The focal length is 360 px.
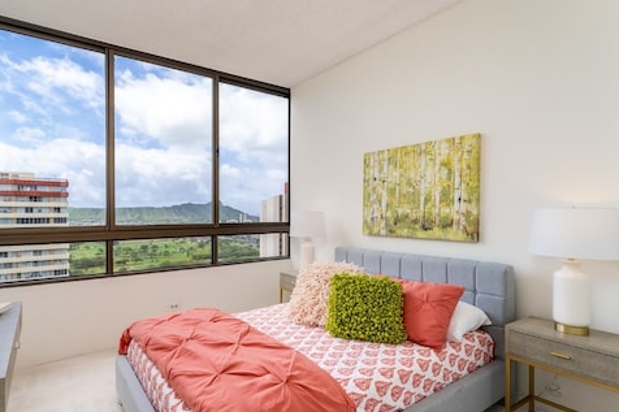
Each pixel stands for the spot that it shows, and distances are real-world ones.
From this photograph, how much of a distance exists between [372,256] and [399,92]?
4.85ft

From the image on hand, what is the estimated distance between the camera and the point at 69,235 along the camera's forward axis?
9.87 feet

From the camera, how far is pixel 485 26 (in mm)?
2772

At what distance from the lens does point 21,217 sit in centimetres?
283

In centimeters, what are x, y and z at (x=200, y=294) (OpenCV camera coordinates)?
(-118, 96, 377)

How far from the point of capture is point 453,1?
290 centimetres

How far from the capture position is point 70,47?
309 cm

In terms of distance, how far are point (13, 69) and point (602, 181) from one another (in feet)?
14.2

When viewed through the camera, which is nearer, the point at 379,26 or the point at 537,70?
the point at 537,70

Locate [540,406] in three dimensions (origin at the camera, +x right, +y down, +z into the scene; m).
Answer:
(1.49, 1.31, 2.46)

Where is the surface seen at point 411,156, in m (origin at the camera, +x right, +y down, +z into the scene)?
(0.85, -0.41, 3.17)

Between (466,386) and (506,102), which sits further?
(506,102)

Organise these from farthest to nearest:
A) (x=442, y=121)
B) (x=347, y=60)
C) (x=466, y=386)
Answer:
(x=347, y=60) > (x=442, y=121) > (x=466, y=386)

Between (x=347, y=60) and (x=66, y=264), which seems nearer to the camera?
(x=66, y=264)

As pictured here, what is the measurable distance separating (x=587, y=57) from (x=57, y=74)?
155 inches

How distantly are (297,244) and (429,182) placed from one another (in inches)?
78.3

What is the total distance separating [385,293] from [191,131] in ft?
8.78

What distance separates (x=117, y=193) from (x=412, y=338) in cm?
285

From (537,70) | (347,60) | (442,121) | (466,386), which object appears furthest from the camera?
(347,60)

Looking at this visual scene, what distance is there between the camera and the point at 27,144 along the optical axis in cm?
289

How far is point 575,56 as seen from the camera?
7.79 ft

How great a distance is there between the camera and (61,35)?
299 centimetres

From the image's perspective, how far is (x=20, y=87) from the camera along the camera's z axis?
9.40 ft
